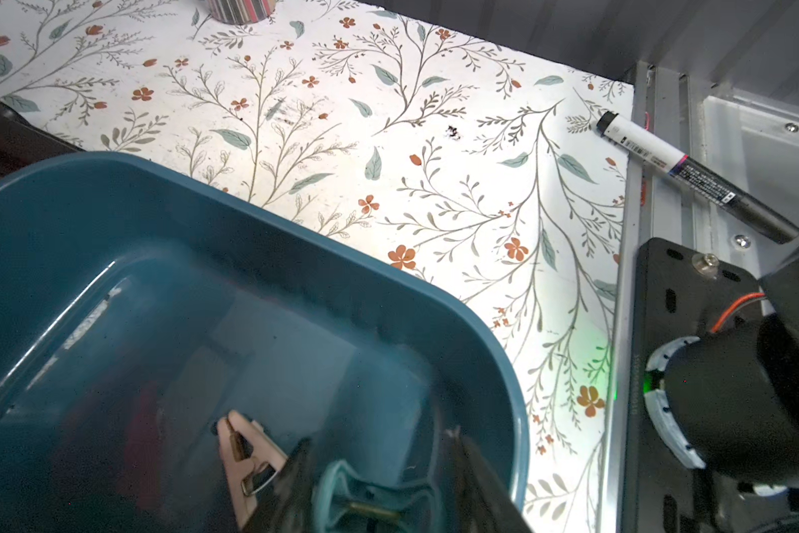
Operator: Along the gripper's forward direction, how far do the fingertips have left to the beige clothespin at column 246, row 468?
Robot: Around 1.3 in to go.
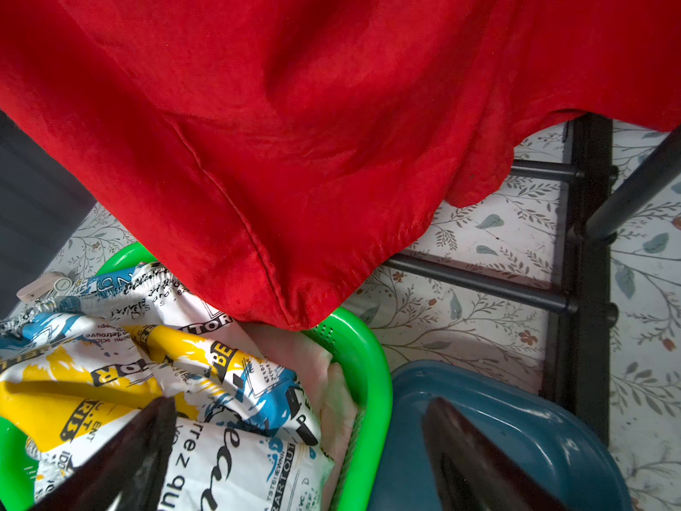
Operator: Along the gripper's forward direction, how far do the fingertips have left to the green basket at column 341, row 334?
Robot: Around 5.6 in to go.
